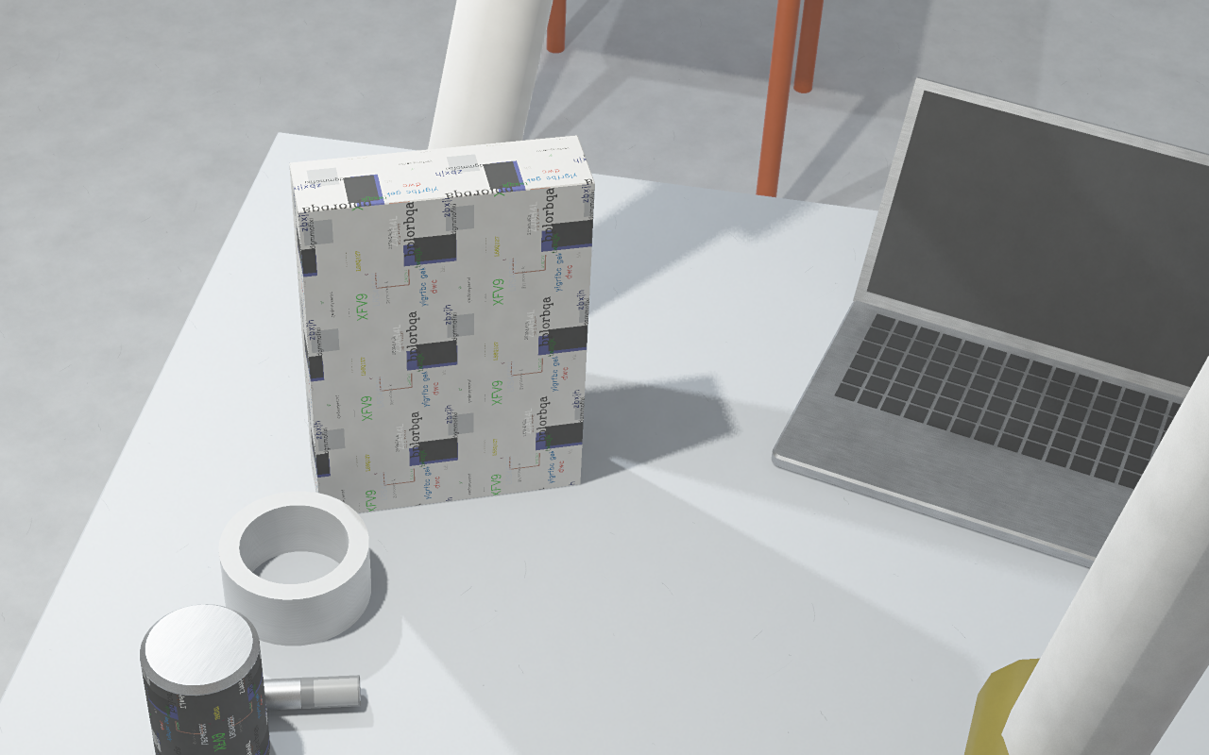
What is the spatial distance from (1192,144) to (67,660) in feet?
6.832

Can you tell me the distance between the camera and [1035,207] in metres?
1.665

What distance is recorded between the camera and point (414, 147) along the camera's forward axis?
2.919 m

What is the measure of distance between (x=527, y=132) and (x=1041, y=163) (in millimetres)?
1390

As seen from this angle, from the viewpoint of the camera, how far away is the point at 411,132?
2946 millimetres

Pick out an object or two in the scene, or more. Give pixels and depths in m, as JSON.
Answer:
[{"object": "battery", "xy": [313, 692], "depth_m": 1.376}, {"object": "box", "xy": [445, 319], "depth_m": 1.420}]

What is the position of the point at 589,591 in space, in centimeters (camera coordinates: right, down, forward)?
(-1.1, 15.4, 147.9)

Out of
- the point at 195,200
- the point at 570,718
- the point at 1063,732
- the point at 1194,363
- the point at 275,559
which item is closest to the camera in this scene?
the point at 1063,732

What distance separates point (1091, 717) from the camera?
3.676 feet

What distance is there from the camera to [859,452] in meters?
1.581

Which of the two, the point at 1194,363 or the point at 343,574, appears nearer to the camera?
the point at 343,574

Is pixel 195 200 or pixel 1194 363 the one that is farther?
pixel 195 200

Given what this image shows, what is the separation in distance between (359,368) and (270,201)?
41.9 cm

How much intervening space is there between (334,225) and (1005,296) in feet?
1.986

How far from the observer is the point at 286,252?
175.2 cm

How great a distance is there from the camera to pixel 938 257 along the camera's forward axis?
1693 millimetres

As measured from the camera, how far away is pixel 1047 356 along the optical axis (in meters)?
1.674

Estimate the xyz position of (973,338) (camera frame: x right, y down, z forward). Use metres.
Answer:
(0.303, -0.032, 1.688)
